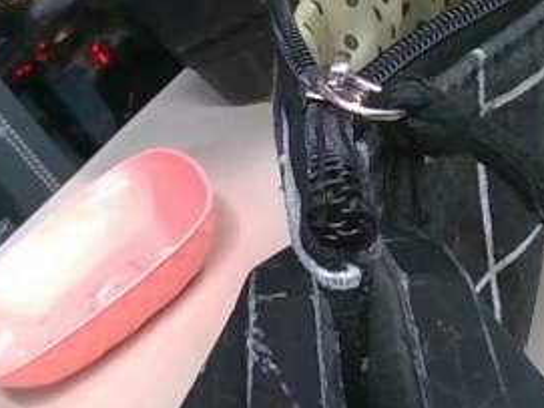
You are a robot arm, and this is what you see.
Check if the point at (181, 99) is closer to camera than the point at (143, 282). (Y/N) N.
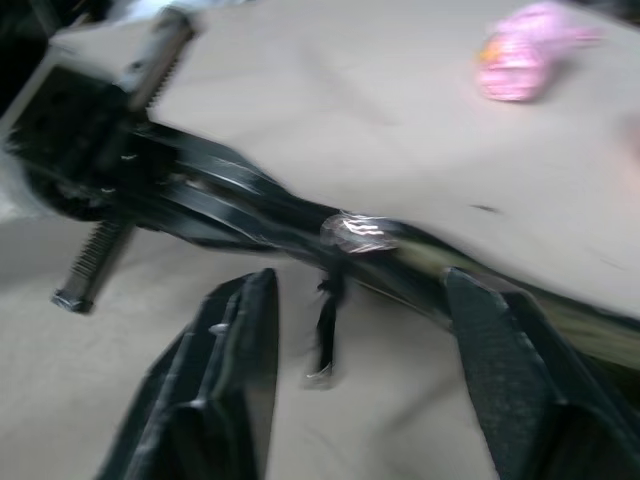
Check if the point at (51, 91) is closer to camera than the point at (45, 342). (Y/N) Y.
